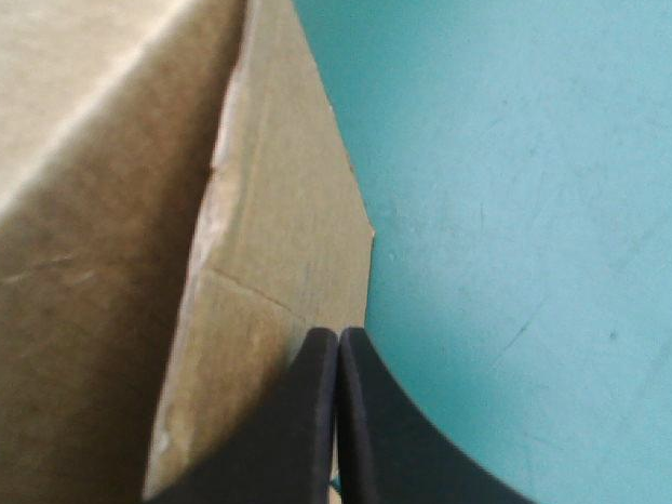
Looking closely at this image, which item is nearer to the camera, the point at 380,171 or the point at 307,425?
the point at 307,425

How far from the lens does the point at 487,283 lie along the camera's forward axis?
246 mm

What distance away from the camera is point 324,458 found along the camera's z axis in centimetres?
7.4

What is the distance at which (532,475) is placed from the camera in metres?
0.233

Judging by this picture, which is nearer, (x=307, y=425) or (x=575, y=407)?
(x=307, y=425)

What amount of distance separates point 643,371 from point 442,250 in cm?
9.7

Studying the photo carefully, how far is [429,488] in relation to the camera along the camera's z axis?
0.065 m

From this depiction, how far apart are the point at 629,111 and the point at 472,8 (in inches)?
3.50

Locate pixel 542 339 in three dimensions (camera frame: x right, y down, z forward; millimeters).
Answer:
(91, 38, 239)

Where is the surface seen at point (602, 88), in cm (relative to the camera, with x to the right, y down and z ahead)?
(12.3, -7.6, 24.7)

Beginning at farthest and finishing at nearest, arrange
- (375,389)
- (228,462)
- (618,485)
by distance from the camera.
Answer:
1. (618,485)
2. (375,389)
3. (228,462)

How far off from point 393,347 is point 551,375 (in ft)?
0.225

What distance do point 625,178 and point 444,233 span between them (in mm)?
83

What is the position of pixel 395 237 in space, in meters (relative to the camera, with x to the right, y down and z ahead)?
(0.029, -0.007, 0.256)

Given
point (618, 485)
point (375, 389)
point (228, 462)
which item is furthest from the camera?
point (618, 485)

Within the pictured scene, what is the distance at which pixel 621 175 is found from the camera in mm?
242

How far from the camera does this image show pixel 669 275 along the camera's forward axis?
0.767 ft

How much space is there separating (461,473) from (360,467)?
0.042 feet

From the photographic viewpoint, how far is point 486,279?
24.6 cm

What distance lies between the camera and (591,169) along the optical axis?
0.244 m

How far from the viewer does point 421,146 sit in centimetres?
25.9

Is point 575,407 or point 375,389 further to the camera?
point 575,407

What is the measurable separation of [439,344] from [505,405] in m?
0.037
